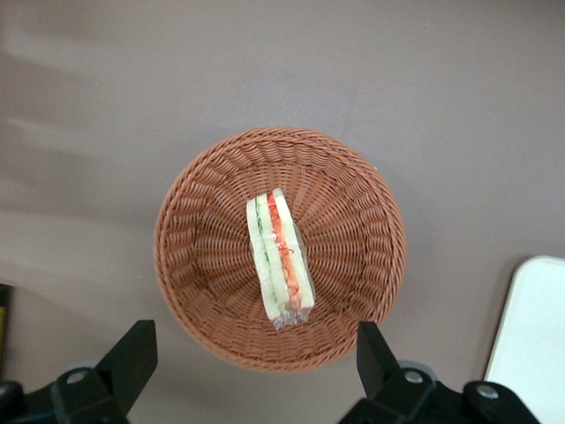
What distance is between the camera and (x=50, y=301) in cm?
47.0

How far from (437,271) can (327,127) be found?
0.239 m

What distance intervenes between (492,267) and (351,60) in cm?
32.5

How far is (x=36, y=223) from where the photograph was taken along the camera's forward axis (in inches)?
17.92

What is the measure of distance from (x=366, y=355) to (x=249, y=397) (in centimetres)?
41.9

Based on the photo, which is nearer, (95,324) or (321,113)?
(321,113)

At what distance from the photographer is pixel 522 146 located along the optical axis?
0.431m

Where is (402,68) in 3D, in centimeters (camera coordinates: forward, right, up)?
(42.1, 14.5, 18.3)

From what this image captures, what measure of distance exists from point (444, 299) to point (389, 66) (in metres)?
0.312

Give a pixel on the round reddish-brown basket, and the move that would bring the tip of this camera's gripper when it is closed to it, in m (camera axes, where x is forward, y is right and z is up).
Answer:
(194, 265), offset (0.278, -0.104, -0.011)

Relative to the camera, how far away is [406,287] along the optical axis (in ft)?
1.503

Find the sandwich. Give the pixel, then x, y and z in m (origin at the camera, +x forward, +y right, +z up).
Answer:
(279, 261), at (0.351, -0.006, -0.045)

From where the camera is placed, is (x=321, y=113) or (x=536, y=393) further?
(x=536, y=393)

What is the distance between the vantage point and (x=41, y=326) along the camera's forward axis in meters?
0.475

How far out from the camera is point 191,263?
43.8 cm

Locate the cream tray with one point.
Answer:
(534, 344)

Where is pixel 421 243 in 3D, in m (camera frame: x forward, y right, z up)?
(0.450, 0.180, -0.035)

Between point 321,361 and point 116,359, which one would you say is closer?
point 116,359

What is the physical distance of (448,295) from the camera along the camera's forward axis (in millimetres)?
459

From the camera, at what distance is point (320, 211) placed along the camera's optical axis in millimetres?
427
